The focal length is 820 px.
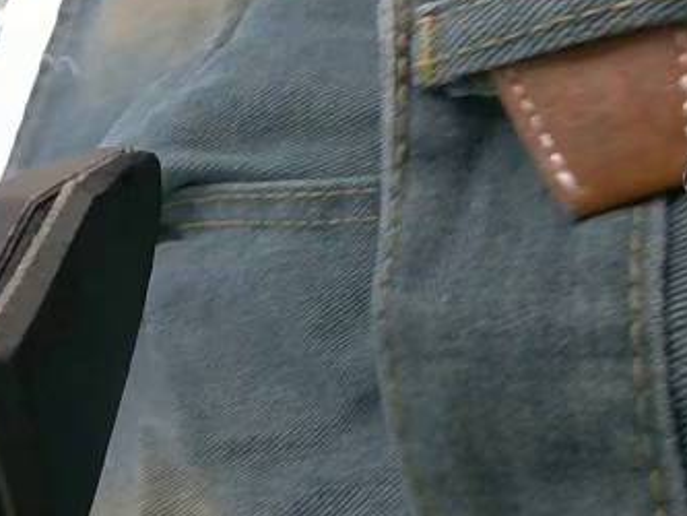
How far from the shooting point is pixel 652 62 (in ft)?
0.349

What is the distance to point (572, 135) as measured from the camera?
11.3 centimetres

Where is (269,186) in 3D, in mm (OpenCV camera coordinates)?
(-14, -14, 158)

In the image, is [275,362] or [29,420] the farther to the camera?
[275,362]

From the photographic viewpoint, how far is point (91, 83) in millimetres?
305

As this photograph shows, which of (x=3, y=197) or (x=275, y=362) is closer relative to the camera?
(x=3, y=197)

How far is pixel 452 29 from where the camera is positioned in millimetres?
119

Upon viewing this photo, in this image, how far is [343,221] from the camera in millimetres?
148

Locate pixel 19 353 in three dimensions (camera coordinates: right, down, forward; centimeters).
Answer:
(-2.4, 0.7, 6.3)

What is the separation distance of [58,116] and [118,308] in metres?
0.257

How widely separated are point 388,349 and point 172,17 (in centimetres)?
18.8

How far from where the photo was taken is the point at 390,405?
0.125 m

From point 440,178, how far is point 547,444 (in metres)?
0.043

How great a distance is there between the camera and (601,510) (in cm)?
10.8

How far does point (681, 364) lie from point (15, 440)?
78mm

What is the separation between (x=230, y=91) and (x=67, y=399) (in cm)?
10.4

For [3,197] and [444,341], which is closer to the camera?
[3,197]

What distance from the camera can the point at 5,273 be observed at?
0.069 meters

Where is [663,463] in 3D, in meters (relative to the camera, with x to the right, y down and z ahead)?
(0.040, 0.026, 0.104)

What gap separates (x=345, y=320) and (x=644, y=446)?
0.178 feet

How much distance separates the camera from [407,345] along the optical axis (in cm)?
12.4
